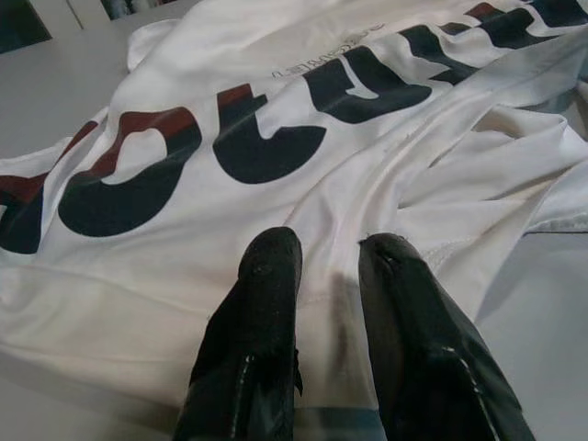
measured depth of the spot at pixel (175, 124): 22.7 cm
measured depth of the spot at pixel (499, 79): 19.9 cm
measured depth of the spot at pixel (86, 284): 15.0 cm
